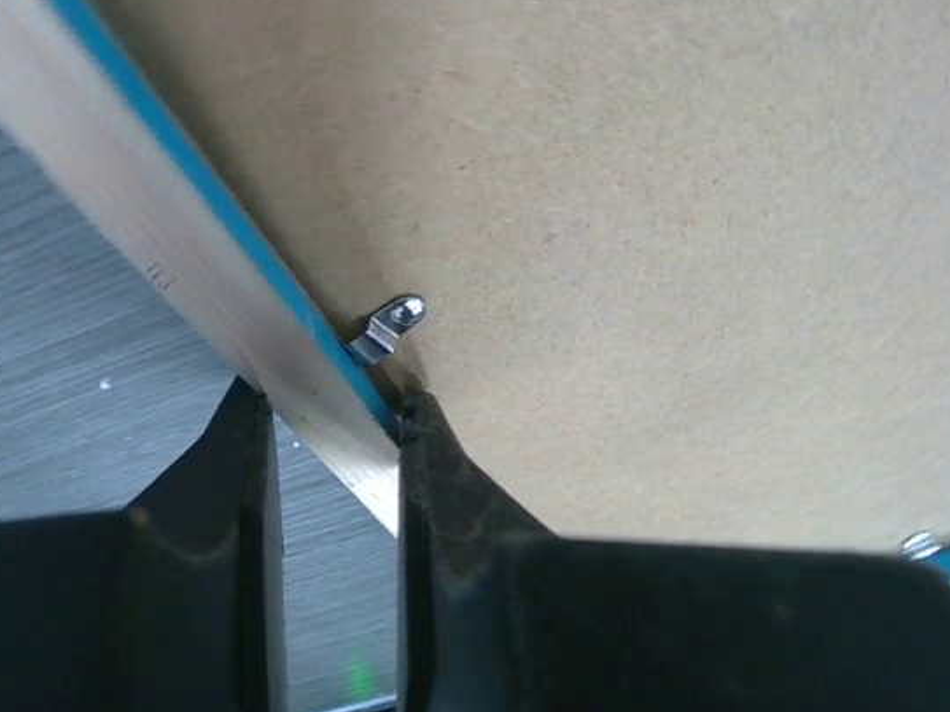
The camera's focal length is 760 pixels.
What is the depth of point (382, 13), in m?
0.104
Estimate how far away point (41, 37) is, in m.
0.093
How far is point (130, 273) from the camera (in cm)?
13.3
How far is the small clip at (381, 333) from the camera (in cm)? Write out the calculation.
Real span ≈ 1.8 cm
Endpoints: (359, 361), (414, 295)
Apparent span = √((414 - 359)² + (361 - 295)²) = 86 px
Distance = focal length · real span / apparent span = 760 · 1.8 / 86 = 15.9 cm
